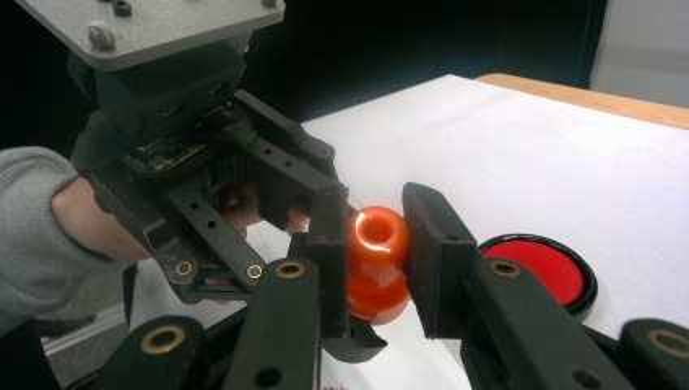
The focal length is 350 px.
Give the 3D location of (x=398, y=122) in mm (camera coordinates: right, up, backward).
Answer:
(72, 94, -462)

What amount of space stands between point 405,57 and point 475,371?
0.83m

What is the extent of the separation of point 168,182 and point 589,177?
31.6cm

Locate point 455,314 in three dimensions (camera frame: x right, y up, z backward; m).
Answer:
(0.023, -0.025, -0.074)

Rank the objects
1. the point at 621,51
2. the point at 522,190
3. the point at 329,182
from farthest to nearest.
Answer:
the point at 621,51
the point at 522,190
the point at 329,182

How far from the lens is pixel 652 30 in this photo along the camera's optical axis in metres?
1.25

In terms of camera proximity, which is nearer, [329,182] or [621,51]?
[329,182]

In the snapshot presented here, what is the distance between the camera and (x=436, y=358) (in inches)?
7.40

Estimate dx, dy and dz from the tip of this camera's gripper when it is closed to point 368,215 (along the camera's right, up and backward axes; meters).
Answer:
(-0.003, 0.001, 0.026)

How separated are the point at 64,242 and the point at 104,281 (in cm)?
144.3

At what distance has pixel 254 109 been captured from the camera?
15.3 cm

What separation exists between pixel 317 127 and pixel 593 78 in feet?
5.04

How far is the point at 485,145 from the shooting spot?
1.216 ft

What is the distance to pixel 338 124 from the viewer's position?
19.29 inches

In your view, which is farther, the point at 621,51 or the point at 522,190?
the point at 621,51

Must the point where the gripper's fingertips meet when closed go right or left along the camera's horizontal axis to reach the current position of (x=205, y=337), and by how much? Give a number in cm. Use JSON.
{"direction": "left", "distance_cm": 3.1}

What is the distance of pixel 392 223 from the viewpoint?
0.09 metres

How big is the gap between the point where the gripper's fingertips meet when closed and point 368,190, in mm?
227

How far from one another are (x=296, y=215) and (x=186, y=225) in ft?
0.16

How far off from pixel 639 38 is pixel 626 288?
155.9 cm

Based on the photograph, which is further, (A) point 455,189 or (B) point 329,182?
(A) point 455,189

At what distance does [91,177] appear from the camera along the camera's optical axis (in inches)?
4.75

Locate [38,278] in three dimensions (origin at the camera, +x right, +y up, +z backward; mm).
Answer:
(-164, -45, -188)

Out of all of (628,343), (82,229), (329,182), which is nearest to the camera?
(628,343)

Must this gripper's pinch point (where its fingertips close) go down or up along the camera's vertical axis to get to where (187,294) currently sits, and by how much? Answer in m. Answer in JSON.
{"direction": "down", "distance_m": 0.026}

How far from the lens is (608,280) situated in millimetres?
208

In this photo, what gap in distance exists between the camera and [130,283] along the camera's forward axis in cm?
30.4
